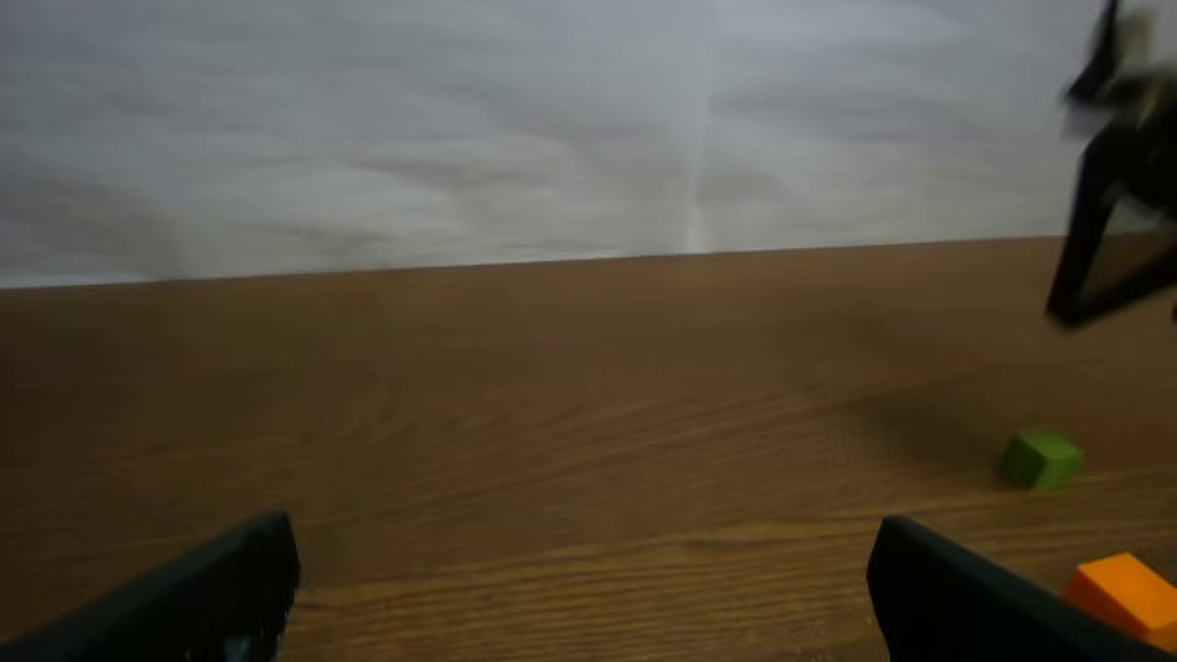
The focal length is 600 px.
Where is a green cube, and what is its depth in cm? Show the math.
Position in the image: (1043, 458)
Edge pixels: (1028, 486), (1055, 432)
Span in pixels = sqrt((1055 - 1028)^2 + (486 - 432)^2) = 60 px
Real span ≈ 3.8 cm
Depth = focal length * real span / span in pixels = 600 * 3.8 / 60 = 38.0 cm
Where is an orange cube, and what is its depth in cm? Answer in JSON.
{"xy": [1117, 589], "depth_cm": 20.8}
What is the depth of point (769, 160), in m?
0.637
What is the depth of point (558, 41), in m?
0.541
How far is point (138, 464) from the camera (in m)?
0.362
